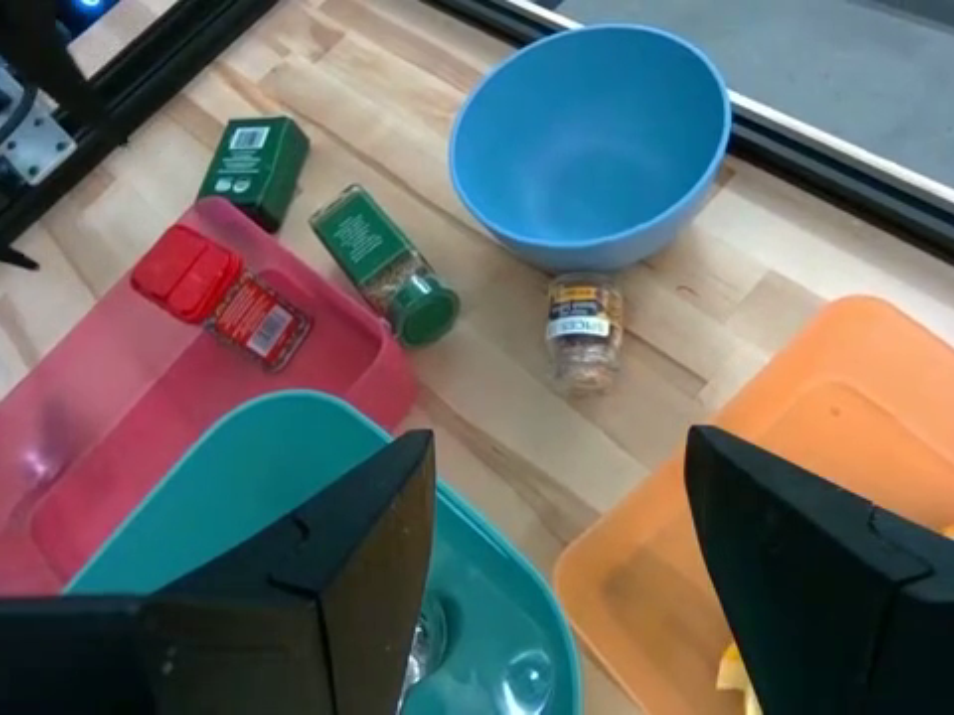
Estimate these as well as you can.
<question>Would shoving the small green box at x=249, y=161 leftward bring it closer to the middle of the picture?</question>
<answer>No</answer>
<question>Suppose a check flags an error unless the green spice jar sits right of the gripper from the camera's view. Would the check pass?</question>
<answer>No</answer>
